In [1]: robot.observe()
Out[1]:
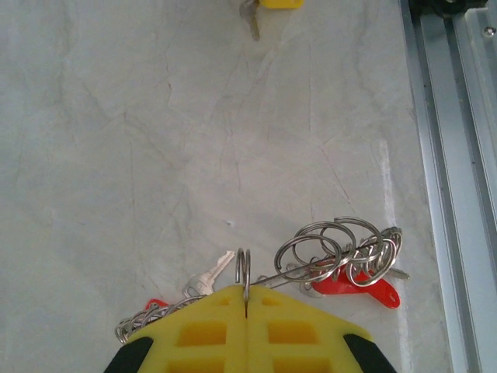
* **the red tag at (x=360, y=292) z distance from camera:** 22.7 centimeters
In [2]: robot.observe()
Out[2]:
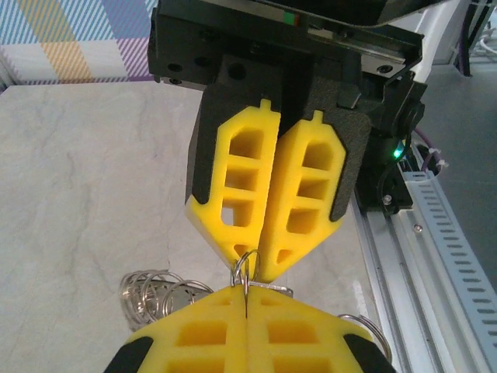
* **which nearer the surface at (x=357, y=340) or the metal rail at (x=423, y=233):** the surface at (x=357, y=340)
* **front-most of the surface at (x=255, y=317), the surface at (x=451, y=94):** the surface at (x=255, y=317)
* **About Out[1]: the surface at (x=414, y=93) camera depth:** 28.0 centimeters
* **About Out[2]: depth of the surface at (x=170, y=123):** 56.6 centimeters
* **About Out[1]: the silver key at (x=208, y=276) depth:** 25.0 centimeters
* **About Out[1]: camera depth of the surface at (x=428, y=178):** 25.4 centimeters
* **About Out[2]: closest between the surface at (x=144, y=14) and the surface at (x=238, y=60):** the surface at (x=238, y=60)
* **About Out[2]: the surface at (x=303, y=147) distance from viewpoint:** 10.2 centimeters
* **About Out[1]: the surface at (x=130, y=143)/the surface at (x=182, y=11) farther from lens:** the surface at (x=182, y=11)
